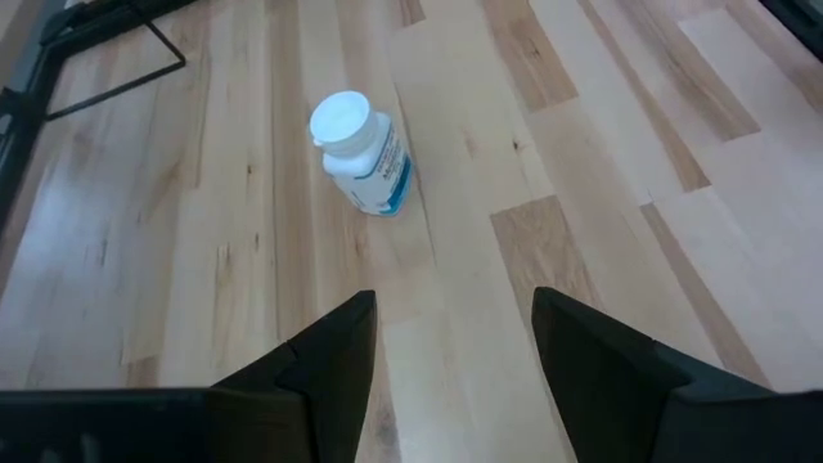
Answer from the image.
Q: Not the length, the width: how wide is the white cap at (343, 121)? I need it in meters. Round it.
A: 0.04
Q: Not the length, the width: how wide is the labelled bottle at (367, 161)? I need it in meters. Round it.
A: 0.05
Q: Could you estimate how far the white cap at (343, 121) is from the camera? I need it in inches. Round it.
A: 10
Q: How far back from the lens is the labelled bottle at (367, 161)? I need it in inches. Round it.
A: 10
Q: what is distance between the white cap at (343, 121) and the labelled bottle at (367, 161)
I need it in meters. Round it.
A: 0.03
